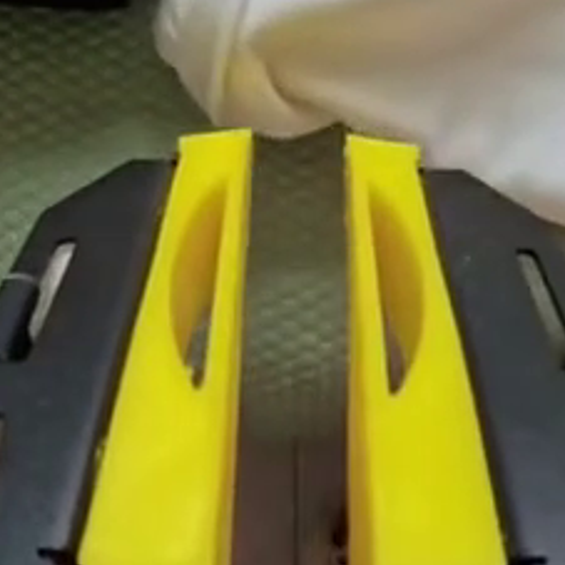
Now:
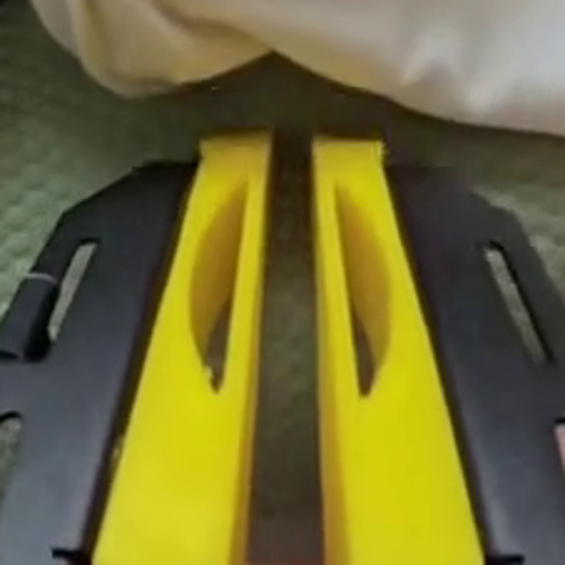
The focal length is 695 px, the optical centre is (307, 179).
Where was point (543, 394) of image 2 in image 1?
moved
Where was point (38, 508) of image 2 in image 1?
moved
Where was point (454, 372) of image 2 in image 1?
moved
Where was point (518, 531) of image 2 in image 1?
moved
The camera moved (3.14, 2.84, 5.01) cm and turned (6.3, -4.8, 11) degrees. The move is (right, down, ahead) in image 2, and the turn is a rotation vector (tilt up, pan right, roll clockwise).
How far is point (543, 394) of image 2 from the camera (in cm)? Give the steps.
Same point in image 1: it moved, so can't triangulate
Depth ≈ 8.0 cm
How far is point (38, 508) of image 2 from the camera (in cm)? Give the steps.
Same point in image 1: it moved, so can't triangulate
Depth ≈ 6.6 cm
